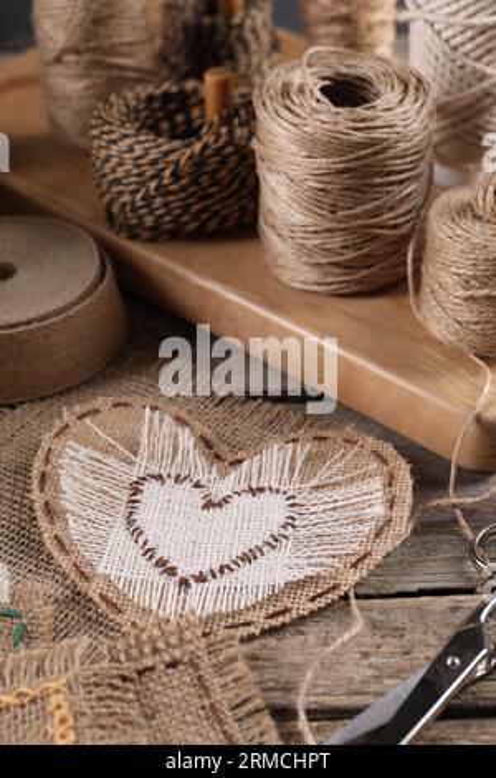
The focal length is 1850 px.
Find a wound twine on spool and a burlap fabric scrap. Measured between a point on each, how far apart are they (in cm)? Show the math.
Wound twine on spool: at (343, 169), depth ~ 73.4 cm
Burlap fabric scrap: at (212, 517), depth ~ 69.1 cm
Gap in the image plane ~ 14.4 cm
Depth gap = 73.4 - 69.1 = 4.3 cm
Straight-line distance = sqrt(gap in the image plane**2 + depth gap**2) = sqrt(14.4**2 + 4.3**2) = 15.0 cm
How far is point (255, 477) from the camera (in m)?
0.709
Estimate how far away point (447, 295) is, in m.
0.723
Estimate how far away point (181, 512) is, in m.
0.693
